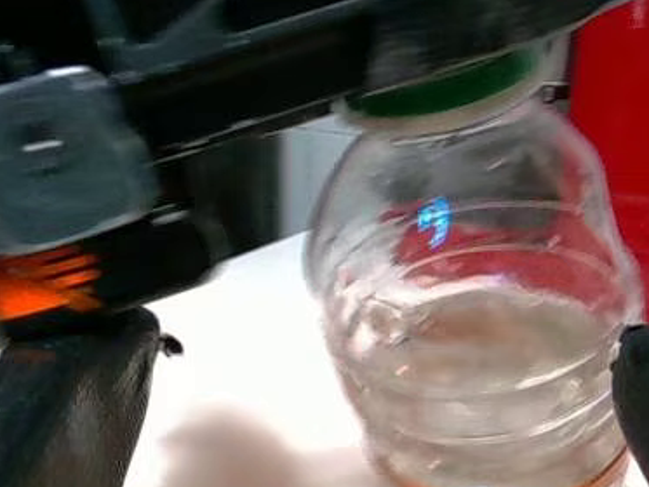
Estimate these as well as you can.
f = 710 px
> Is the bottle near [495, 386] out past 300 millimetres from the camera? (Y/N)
N.
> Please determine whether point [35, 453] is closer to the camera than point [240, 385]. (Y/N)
Y.
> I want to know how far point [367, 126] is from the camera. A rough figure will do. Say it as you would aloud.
One hundred seven millimetres.
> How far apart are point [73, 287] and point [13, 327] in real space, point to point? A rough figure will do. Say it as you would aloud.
Nine millimetres.
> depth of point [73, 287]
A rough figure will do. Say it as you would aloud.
Eighty-five millimetres.
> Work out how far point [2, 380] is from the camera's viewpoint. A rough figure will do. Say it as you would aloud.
Seventy-one millimetres.
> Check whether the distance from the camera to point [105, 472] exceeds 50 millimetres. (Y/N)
Y.
